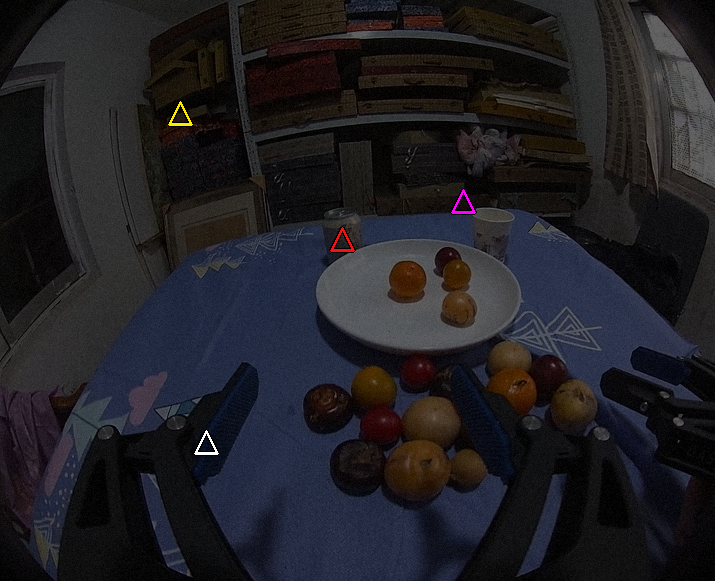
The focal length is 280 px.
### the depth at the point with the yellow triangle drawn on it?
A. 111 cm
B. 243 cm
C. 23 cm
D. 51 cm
A. 111 cm

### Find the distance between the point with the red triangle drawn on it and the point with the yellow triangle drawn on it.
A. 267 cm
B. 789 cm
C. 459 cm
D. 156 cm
D. 156 cm

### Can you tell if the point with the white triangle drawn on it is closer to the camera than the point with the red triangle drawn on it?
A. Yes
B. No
A. Yes

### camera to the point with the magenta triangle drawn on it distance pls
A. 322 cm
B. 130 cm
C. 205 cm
B. 130 cm

